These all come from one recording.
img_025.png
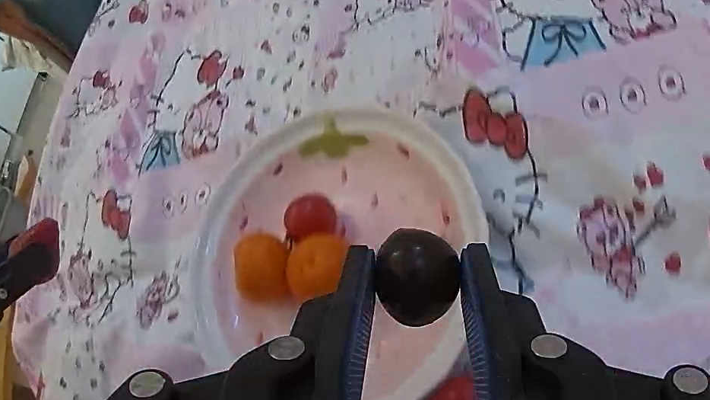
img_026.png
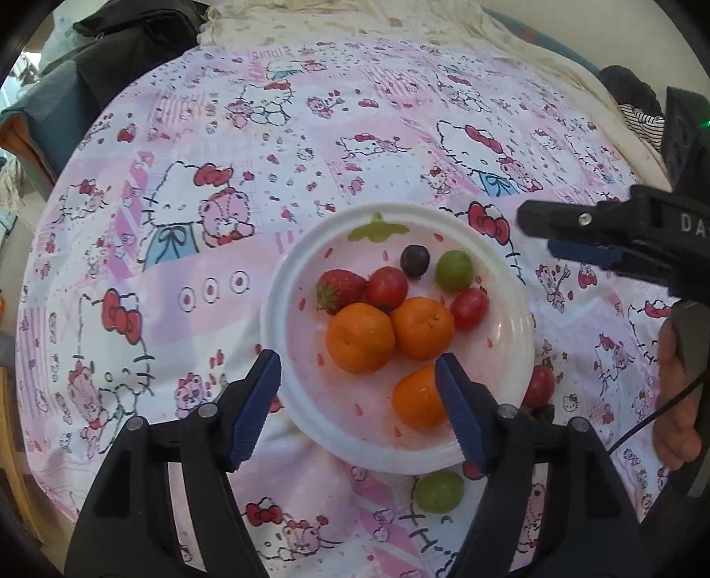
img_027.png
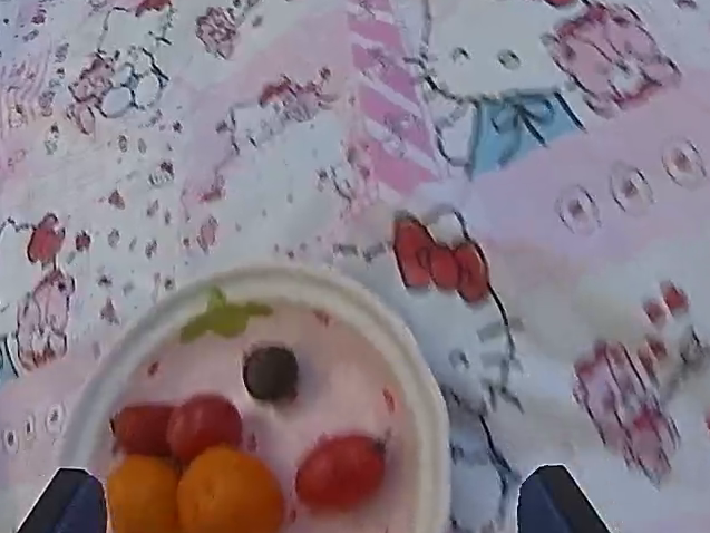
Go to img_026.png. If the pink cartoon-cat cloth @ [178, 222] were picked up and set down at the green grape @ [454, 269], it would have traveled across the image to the right.
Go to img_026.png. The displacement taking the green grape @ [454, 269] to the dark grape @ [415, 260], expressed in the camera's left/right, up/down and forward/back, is 2.8 cm left, 0.7 cm up and 0.9 cm forward.
